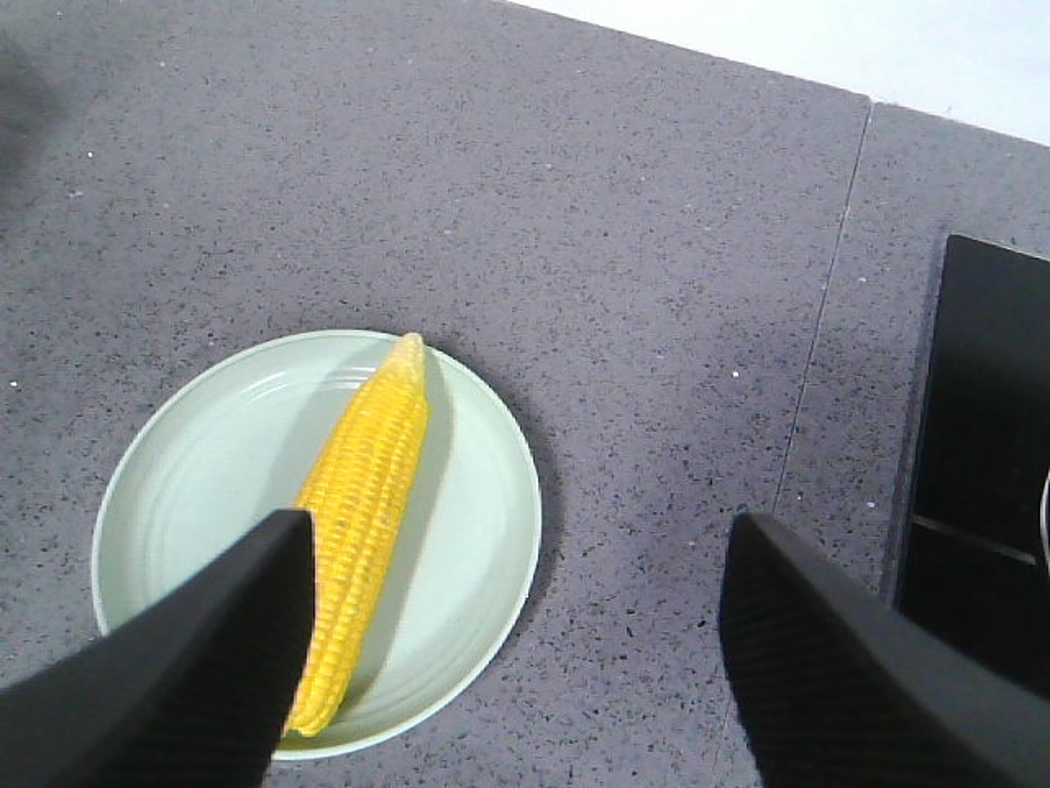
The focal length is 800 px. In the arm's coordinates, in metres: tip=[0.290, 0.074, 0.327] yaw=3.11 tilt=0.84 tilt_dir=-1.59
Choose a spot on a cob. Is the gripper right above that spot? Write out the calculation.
Cob: pixel (365, 511)
Where the gripper would land: (516, 710)
Offset right in the image ≈ -0.065 m
Offset up in the image ≈ 0.073 m
Image right, in the arm's axes = (cos(yaw), sin(yaw)) = (cos(3.11), sin(3.11)) = (-1.000, 0.032)
Image up, in the arm's axes = (-sin(yaw), cos(yaw)) = (-0.032, -1.000)
Move = offset right × image right + offset up × image up = -0.065 × (-1.000, 0.032) + 0.073 × (-0.032, -1.000) = (0.063, -0.075) m
Goal = tip + move = (0.290, 0.074) + (0.063, -0.075) = (0.353, -0.001) m
Length of the move = √(0.063² + (-0.075)²) = 0.098 m
Lined up (within 0.02 m)? 0.098 ≥ 0.02, so no
